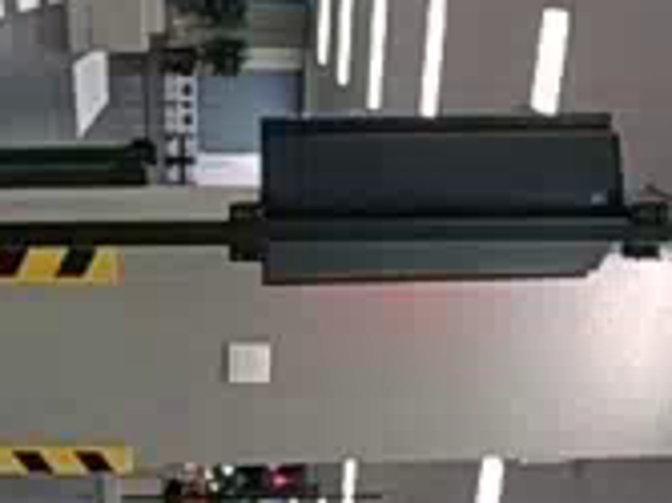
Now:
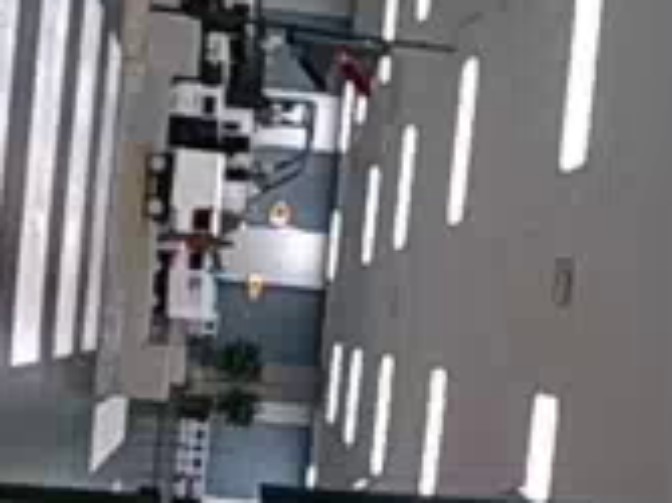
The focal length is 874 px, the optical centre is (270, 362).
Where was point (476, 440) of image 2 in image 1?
[478, 66]
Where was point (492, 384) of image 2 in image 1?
[497, 3]
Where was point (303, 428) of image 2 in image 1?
[295, 73]
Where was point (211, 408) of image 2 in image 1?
[196, 59]
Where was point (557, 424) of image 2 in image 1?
[566, 41]
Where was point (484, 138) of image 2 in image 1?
out of view
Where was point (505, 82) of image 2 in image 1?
out of view
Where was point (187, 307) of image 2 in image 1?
out of view
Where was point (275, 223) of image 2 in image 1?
out of view
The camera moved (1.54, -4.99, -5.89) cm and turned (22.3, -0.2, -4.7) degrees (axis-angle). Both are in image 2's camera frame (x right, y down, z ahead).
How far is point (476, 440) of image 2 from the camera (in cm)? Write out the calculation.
Same point in image 1: (478, 66)
Lens distortion: small
Without the rotation = (478, 66) rotated by (-22.3, 0.2, 4.7) degrees = (480, 433)
Disparity in y = 433 - 440 = -7 px, too small to triangulate
Estimated depth ≈ 562.9 cm
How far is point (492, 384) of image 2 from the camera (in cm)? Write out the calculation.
Same point in image 1: (497, 3)
Lens distortion: small
Without the rotation = (497, 3) rotated by (-22.3, 0.2, 4.7) degrees = (497, 379)
Disparity in x = 497 - 492 = 5 px, too small to triangulate
Estimated depth ≈ 545.8 cm
